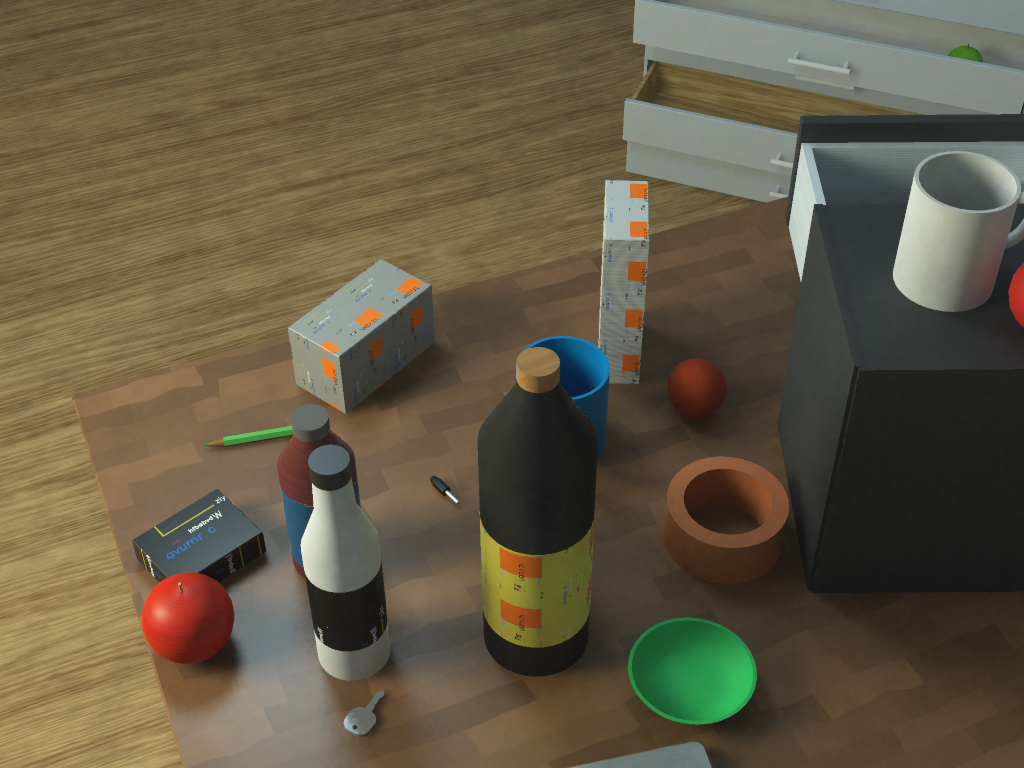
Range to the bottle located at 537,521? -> Depth: 1.1 metres.
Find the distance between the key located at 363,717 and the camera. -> It's 1.2 metres away.
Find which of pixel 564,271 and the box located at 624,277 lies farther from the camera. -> Looks like pixel 564,271.
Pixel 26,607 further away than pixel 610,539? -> yes
